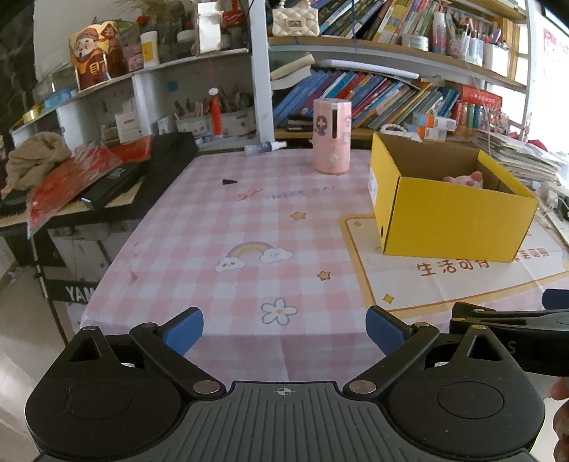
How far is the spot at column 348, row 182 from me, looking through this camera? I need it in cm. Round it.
about 55 cm
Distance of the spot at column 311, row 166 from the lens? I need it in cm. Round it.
about 62 cm
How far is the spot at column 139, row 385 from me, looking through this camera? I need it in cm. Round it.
about 6 cm
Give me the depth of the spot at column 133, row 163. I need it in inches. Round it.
about 22 in
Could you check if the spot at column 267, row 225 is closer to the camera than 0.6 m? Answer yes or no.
yes
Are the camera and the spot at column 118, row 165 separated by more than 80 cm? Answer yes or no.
no
